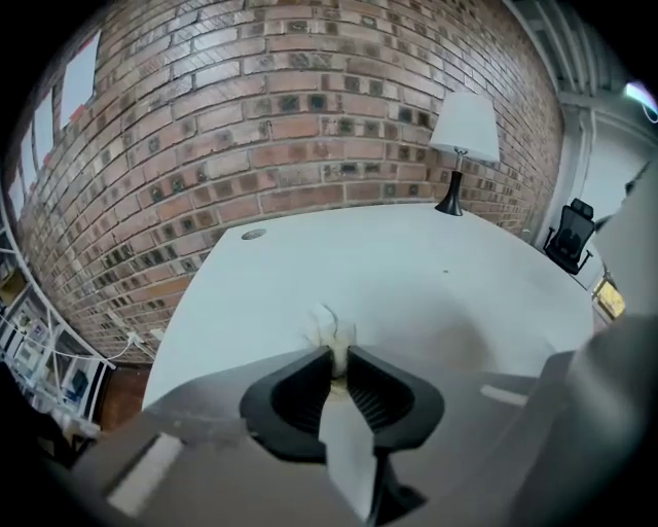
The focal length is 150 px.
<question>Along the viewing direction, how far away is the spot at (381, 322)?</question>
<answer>about 0.142 m</answer>
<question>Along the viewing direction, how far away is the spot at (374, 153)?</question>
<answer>about 0.377 m</answer>
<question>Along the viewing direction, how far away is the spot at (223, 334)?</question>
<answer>about 0.134 m</answer>
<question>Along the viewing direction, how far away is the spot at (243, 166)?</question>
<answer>about 0.310 m</answer>
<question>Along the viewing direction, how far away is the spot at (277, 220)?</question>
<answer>about 0.392 m</answer>
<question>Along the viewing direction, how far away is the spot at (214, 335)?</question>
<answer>about 0.132 m</answer>
